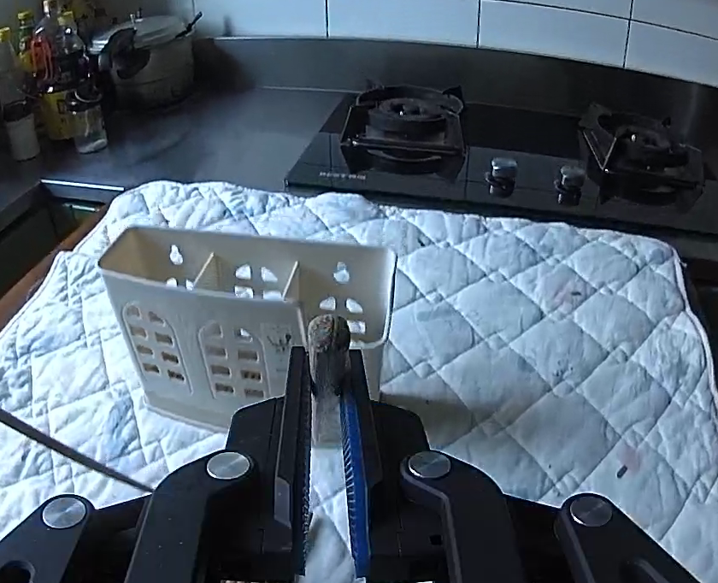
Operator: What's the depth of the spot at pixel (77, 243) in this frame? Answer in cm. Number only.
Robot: 60.1
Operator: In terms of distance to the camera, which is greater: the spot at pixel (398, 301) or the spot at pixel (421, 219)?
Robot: spot at pixel (421, 219)
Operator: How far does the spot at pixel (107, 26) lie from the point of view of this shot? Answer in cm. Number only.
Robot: 102.1
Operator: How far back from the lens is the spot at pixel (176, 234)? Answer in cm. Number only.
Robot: 35.7
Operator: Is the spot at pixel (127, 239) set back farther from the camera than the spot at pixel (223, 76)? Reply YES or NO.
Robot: NO
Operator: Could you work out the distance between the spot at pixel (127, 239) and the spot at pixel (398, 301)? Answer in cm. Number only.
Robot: 26.7
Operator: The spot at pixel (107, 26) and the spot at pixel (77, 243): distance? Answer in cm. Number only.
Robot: 73.8
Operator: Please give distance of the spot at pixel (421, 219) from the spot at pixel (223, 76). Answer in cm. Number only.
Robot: 74.0
